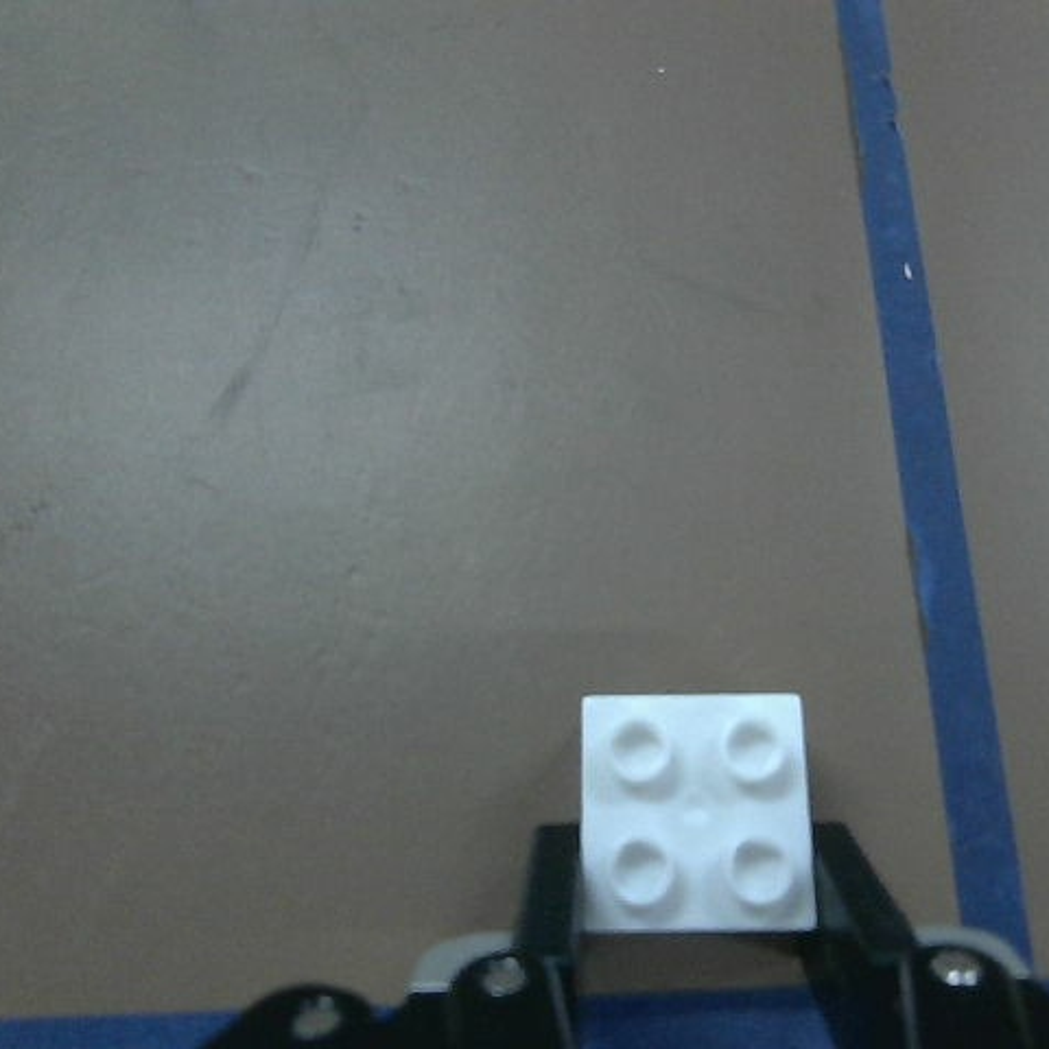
the held block_width: 32 millimetres
depth reading for the held block: 143 millimetres
